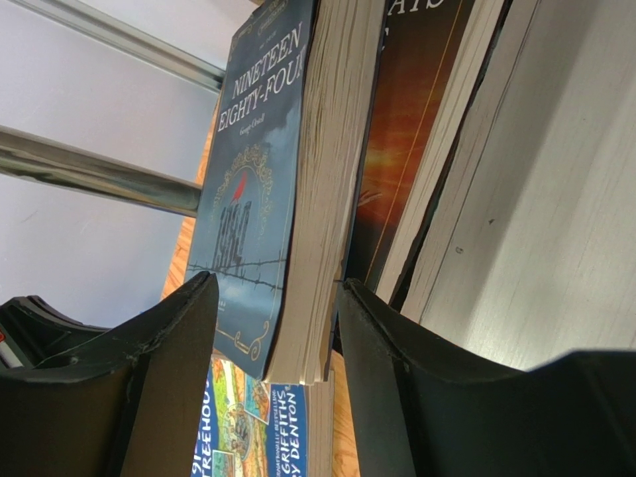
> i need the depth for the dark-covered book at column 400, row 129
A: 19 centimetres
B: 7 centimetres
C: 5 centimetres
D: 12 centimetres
A
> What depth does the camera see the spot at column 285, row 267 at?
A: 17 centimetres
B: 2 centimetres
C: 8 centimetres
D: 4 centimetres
A
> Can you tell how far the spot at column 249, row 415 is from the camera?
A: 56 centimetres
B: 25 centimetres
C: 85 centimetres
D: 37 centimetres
D
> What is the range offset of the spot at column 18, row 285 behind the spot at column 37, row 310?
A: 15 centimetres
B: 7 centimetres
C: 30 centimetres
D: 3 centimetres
C
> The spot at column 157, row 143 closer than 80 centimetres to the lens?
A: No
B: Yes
B
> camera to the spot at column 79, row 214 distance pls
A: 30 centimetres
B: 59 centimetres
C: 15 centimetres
B
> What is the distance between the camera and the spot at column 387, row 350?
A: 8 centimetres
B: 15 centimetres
A
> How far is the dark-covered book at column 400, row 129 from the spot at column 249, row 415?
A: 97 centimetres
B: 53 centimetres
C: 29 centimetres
C
